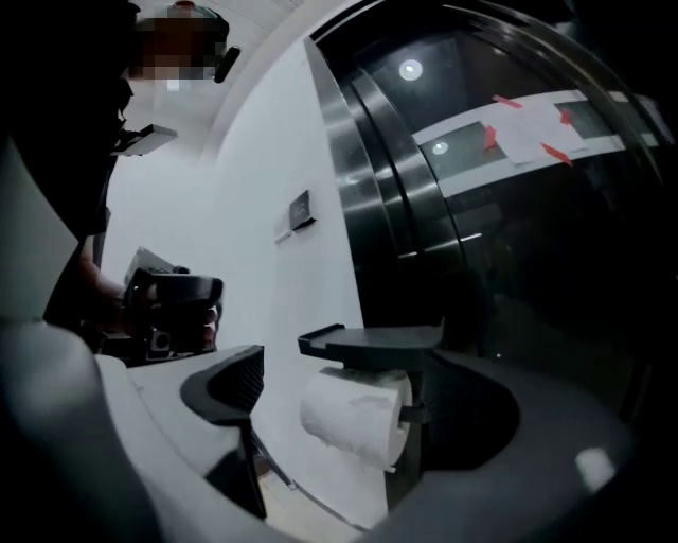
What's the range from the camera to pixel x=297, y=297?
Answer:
41.7 centimeters
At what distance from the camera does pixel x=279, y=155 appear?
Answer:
52.6 centimeters
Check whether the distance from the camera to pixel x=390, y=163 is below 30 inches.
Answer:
Yes
